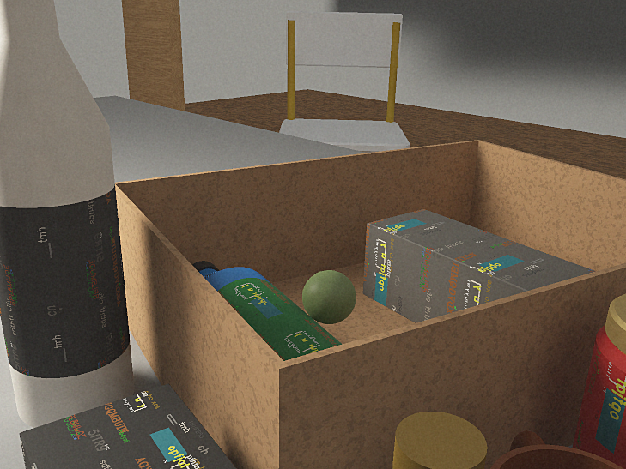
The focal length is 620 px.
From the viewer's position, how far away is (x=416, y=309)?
524 mm

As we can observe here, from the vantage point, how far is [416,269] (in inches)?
20.25

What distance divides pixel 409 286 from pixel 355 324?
56mm

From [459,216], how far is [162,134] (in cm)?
74.5

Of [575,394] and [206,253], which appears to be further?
[206,253]

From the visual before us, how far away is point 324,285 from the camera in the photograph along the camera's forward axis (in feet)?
1.307

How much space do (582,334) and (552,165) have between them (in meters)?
0.281

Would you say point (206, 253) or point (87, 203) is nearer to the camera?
point (87, 203)

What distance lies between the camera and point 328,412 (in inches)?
10.72

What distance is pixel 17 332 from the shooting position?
37.0 centimetres

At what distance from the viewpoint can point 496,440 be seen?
0.347 meters

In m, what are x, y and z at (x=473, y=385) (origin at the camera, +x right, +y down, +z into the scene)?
(0.083, 0.078, 0.319)

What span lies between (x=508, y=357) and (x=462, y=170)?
0.381m

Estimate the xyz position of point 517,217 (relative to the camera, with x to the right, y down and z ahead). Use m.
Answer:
(0.214, -0.018, 0.645)

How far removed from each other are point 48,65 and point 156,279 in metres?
0.146

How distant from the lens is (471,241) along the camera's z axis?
20.32 inches

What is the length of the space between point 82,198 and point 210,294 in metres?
0.102

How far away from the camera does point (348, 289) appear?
402mm

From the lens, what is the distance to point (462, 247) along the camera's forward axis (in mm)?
503

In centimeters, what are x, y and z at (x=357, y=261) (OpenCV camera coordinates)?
(4.7, 2.8, 64.4)
